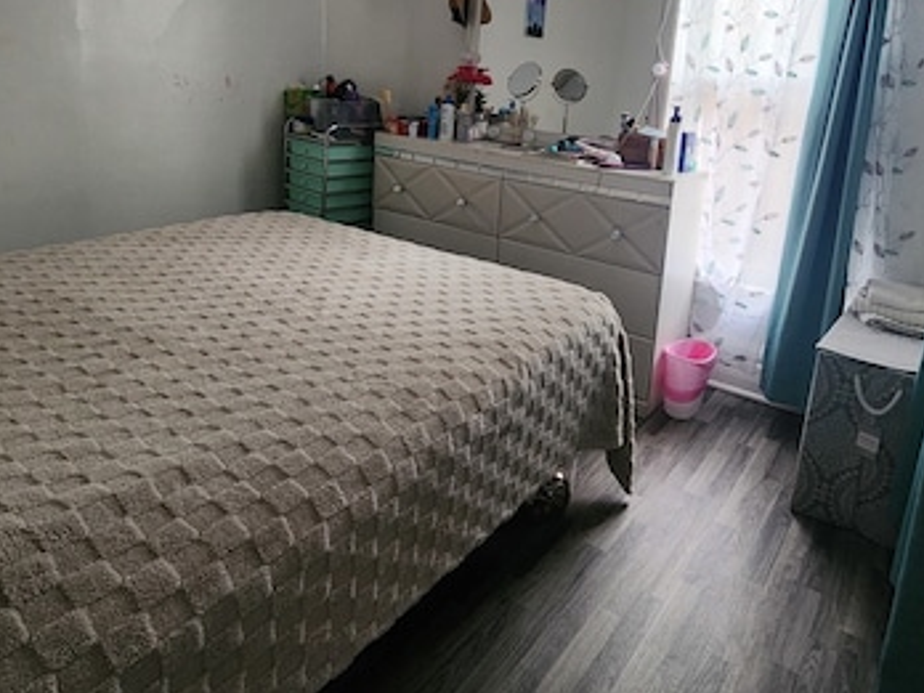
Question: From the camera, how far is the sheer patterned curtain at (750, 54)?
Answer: Roughly 294.2 centimeters.

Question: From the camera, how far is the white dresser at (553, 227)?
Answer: Roughly 299.4 centimeters.

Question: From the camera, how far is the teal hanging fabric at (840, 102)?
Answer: Roughly 270.5 centimeters.

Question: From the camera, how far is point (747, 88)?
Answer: Roughly 297.3 centimeters.

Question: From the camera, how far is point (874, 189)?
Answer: Roughly 276.1 centimeters.

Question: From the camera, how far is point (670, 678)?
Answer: Roughly 189.3 centimeters.

